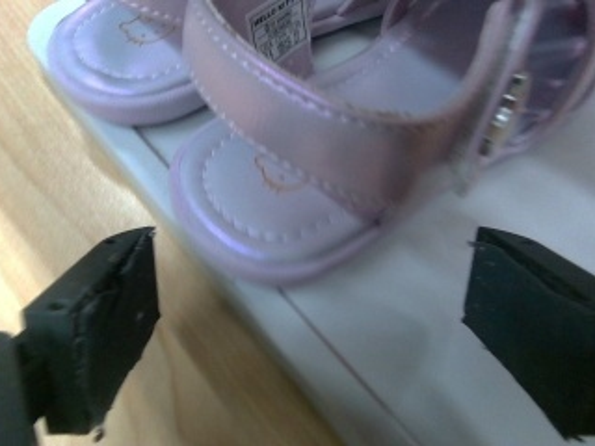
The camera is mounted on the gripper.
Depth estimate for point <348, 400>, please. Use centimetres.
approx. 10.2 centimetres
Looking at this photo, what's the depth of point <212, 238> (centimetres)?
approx. 11.3 centimetres
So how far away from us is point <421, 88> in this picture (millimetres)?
approx. 153 millimetres
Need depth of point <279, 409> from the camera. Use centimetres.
approx. 10.1 centimetres
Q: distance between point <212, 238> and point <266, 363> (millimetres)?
approx. 37 millimetres
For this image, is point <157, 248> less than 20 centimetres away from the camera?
yes
